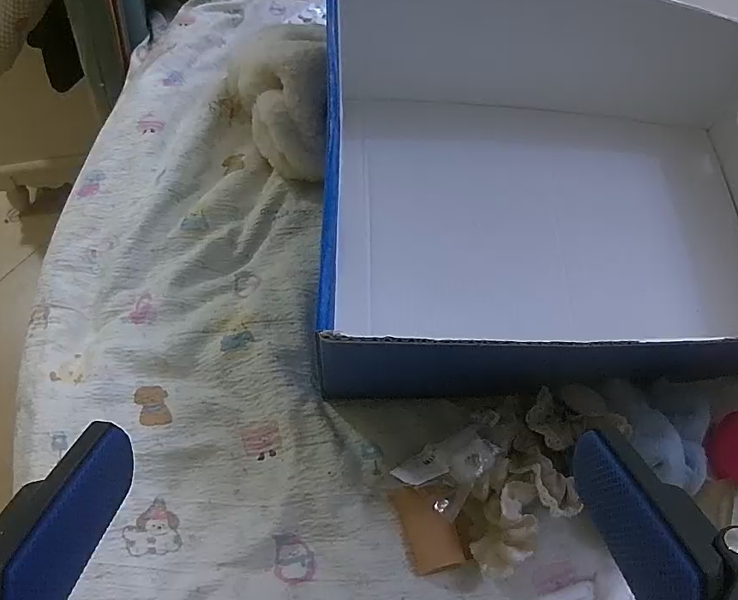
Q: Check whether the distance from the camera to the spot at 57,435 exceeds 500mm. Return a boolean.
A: false
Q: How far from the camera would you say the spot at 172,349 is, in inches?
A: 11.3
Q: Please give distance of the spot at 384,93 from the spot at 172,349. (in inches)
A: 9.0
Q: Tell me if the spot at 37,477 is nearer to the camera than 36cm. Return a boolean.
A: true
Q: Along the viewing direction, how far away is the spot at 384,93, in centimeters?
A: 36.2
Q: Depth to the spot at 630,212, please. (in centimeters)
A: 34.3
